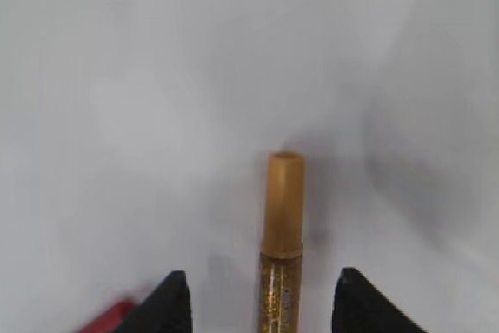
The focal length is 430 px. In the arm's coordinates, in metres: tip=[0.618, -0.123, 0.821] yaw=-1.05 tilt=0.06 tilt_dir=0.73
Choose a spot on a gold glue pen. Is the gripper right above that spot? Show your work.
Gold glue pen: at (279, 296)
Spot straight below the gripper: (259, 254)
Error right in the picture ≈ 0.006 m
Error up in the picture ≈ -0.013 m
Picture right, in the arm's axes = (cos(yaw), sin(yaw)) = (cos(-1.05), sin(-1.05)) = (0.498, -0.867)
Picture up, in the arm's axes = (-sin(yaw), cos(yaw)) = (0.867, 0.498)
Move = error right * picture right + error up * picture up = 0.006 * (0.498, -0.867) + (-0.013) * (0.867, 0.498) = (-0.008, -0.012) m
New position = tip + move = (0.618, -0.123) + (-0.008, -0.012) = (0.610, -0.135) m
Distance to move = sqrt((-0.008)^2 + (-0.012)^2) = 0.014 m
Lined up (within 0.02 m)? 0.014 < 0.02, so yes
